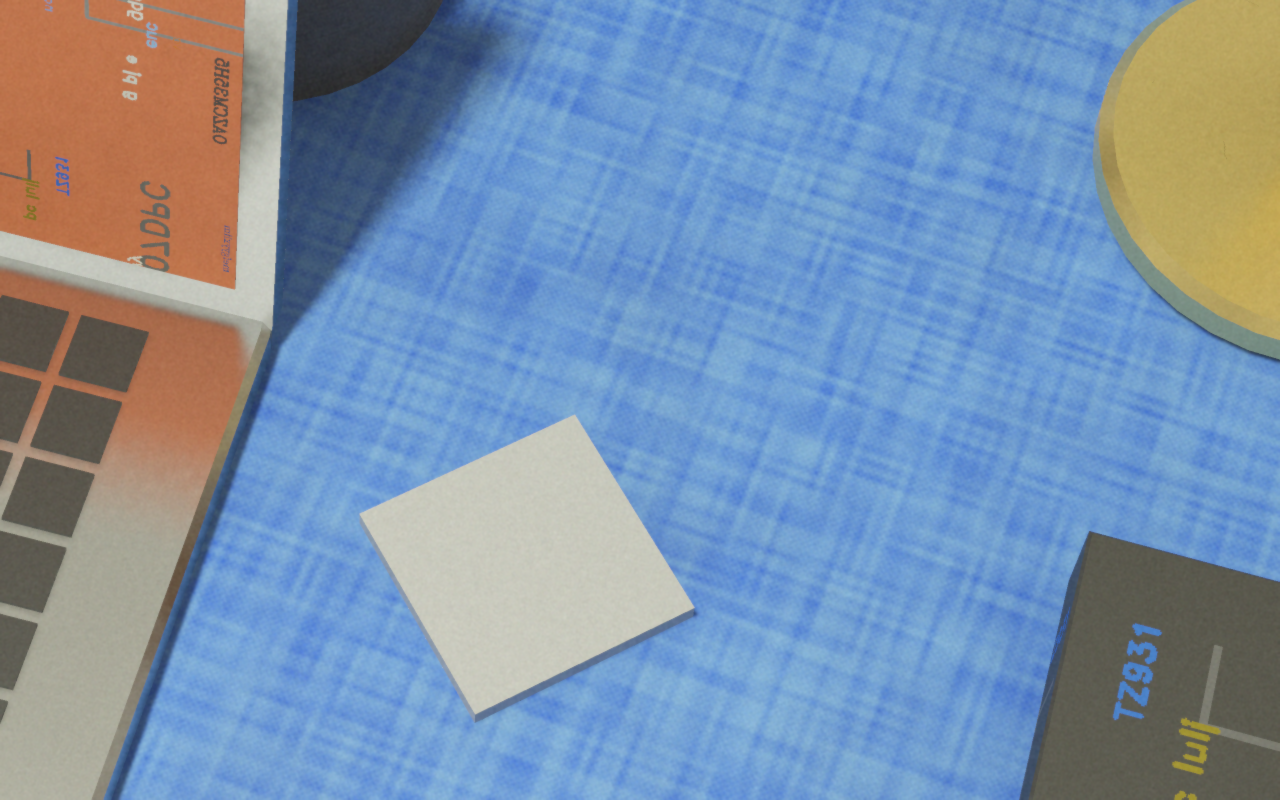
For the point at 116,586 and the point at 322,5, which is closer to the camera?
the point at 116,586

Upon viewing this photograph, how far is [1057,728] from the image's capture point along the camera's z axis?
2.273 ft

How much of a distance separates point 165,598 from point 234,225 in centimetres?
8.4

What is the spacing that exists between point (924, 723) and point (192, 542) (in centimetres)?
16.7

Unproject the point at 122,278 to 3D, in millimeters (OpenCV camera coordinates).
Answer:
(-118, -28, 746)

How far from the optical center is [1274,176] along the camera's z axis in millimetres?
781

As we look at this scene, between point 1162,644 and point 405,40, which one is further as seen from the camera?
point 405,40

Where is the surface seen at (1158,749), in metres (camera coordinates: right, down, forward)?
(0.110, 0.074, 0.692)

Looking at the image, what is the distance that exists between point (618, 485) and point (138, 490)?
10.8 centimetres

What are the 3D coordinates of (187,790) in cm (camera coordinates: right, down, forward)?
(-9.7, 8.4, 70.2)

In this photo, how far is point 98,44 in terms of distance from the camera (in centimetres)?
69.3

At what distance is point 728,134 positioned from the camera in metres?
0.79

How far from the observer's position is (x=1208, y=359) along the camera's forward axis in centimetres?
77.1

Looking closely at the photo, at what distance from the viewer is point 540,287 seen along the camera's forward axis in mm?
769

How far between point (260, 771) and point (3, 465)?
90 mm

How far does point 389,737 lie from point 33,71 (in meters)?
0.16

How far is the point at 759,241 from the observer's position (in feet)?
2.56

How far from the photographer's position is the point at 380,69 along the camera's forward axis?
0.80 m

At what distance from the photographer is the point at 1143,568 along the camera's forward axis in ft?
2.34

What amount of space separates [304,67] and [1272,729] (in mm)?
275

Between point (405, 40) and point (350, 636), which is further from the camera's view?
point (405, 40)
